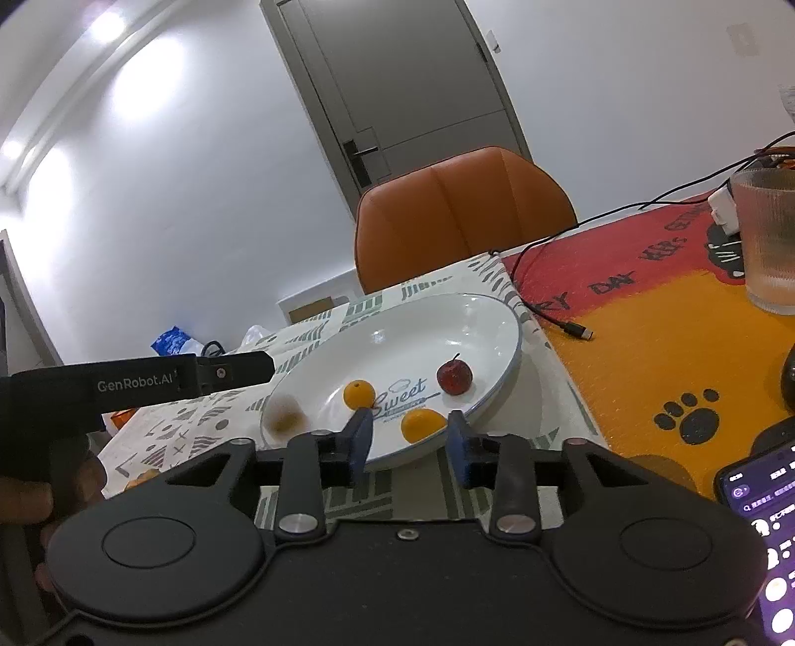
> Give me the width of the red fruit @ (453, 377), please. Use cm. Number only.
2.5
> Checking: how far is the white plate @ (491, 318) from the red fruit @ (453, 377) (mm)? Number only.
61
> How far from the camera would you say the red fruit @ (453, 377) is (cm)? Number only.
25.5
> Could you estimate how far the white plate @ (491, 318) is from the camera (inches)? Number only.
11.2
